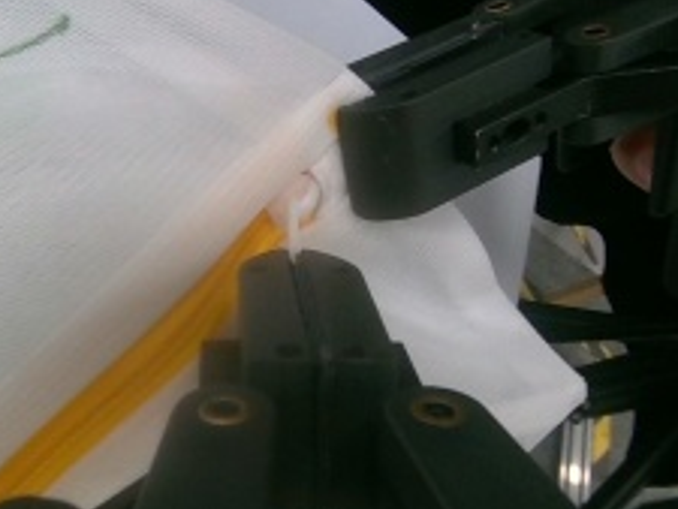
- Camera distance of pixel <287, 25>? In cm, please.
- Approximately 23.0 centimeters.
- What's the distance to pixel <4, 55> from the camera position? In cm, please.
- 15.1 centimeters or so.
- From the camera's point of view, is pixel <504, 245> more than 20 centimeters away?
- Yep
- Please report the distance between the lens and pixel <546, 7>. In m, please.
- I'd estimate 0.158 meters.
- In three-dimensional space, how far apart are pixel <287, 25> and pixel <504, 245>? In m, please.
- I get 0.113 meters.
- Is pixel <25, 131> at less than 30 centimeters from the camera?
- Yep
